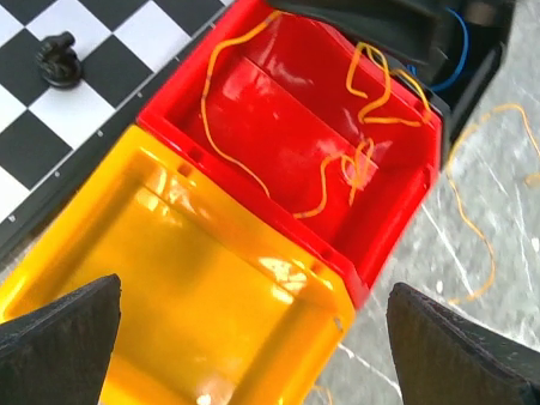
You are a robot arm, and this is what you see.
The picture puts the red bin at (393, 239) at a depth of 31 cm.
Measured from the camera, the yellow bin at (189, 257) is 31 cm away.
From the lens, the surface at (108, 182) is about 23 cm away.
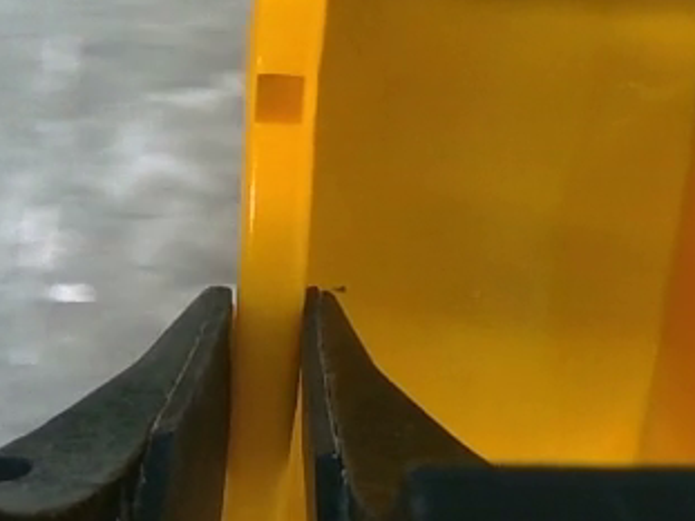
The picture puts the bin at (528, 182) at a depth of 21 cm.
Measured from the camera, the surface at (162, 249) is 21 cm away.
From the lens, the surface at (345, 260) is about 21 cm away.
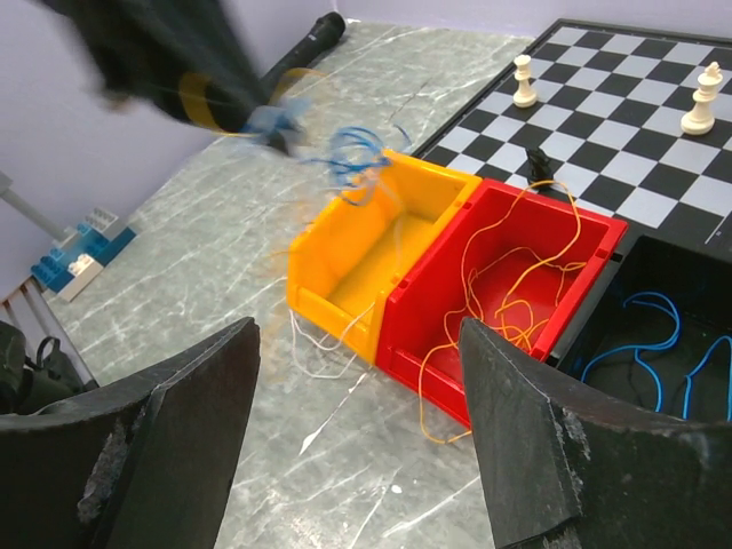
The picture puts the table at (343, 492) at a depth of 35 cm.
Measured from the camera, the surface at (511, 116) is 51 cm away.
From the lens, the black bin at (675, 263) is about 31 cm away.
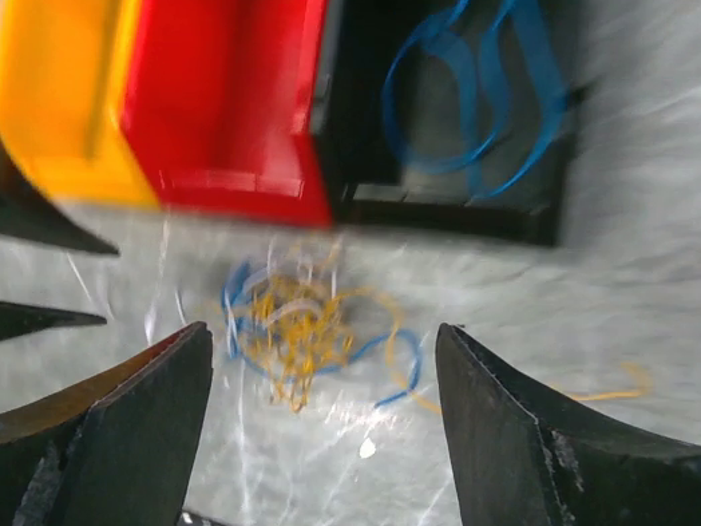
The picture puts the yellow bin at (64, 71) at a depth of 38 cm.
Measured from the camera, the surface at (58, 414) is 8 cm away.
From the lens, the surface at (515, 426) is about 8 cm away.
